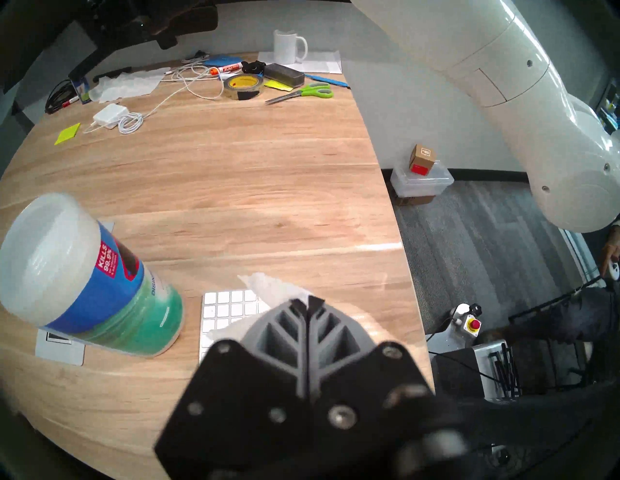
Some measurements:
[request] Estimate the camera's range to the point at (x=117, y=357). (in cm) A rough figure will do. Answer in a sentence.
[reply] The camera sees the point at (x=117, y=357) at a depth of 27 centimeters.
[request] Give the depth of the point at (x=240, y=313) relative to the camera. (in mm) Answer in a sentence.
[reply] The range from the camera to the point at (x=240, y=313) is 313 millimeters.
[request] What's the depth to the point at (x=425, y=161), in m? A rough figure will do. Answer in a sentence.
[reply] From the viewpoint of this photo, the point at (x=425, y=161) is 1.20 meters away.
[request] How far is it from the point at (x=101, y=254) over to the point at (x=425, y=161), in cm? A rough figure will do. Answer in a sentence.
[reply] The vector from the point at (x=101, y=254) to the point at (x=425, y=161) has a length of 137 centimeters.
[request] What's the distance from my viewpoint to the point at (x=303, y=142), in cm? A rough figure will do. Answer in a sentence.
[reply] From the lens, the point at (x=303, y=142) is about 52 centimeters away.
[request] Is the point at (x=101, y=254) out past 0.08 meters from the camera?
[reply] yes
